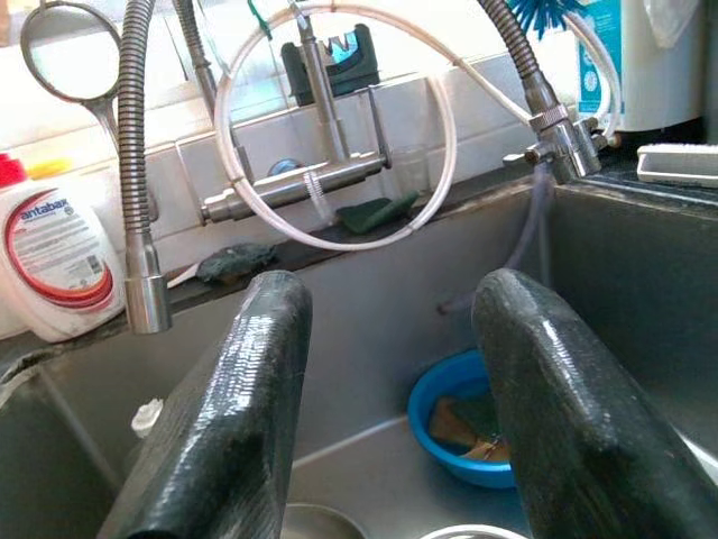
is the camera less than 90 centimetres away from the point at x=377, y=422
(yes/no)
Yes.
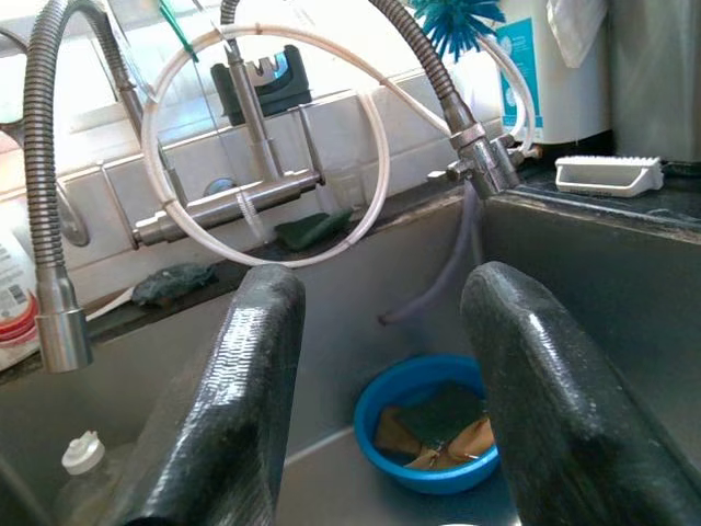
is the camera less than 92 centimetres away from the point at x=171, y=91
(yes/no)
Yes.
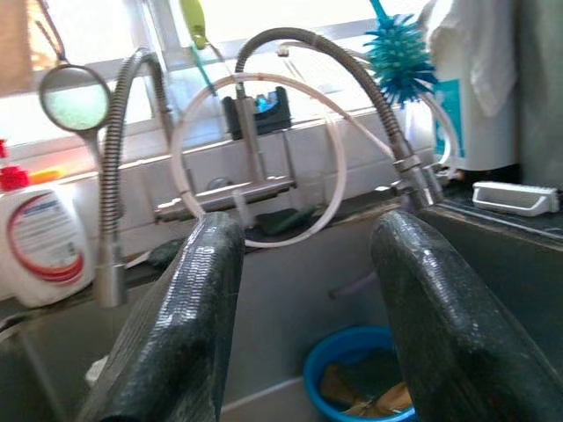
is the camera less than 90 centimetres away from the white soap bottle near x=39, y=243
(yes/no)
Yes.
